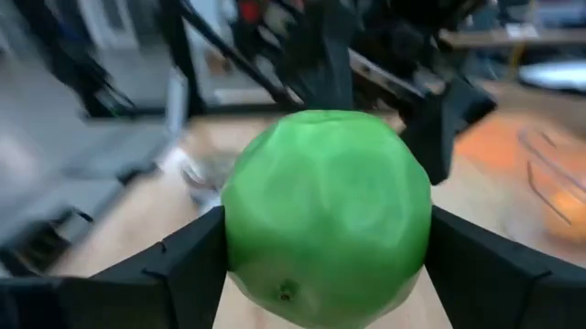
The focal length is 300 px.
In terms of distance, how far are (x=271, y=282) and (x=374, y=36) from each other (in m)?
0.18

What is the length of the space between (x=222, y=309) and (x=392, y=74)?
0.24 metres

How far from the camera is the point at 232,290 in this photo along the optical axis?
0.28m

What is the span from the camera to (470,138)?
51.5 centimetres

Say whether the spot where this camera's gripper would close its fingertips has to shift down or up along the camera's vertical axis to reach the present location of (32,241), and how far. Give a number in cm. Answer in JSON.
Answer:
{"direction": "down", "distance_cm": 5.7}

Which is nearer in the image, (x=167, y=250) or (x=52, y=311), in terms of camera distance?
(x=52, y=311)

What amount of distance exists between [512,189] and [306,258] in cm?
41.8

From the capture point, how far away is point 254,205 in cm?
8.8

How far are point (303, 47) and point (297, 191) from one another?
121 mm

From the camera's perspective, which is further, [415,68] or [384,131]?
[415,68]

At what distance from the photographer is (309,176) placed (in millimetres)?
91

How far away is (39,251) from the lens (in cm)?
29.6

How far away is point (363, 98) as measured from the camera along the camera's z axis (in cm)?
22.5

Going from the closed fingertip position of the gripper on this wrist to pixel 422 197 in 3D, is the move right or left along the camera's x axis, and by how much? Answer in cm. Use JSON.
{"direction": "right", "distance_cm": 3.2}

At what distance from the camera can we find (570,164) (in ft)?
1.17

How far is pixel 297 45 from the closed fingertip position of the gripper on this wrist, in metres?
0.12

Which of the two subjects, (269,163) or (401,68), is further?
(401,68)

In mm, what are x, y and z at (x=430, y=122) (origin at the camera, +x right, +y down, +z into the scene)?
(90, -29, 195)

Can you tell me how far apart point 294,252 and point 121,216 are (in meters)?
0.38

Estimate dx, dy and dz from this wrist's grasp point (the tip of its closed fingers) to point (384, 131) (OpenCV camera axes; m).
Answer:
(0.023, -0.032, 0.002)

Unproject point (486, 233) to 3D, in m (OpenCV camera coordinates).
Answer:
(0.052, 0.018, 0.079)

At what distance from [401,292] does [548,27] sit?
263.6 centimetres

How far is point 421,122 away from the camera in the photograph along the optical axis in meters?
0.20

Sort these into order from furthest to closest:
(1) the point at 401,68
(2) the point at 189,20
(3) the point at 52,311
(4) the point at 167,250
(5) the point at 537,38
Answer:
(5) the point at 537,38
(2) the point at 189,20
(1) the point at 401,68
(4) the point at 167,250
(3) the point at 52,311

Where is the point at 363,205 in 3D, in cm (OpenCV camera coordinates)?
(2.1, 1.2, 8.8)

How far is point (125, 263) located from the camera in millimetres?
63

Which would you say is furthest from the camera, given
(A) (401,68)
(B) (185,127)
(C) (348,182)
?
(B) (185,127)
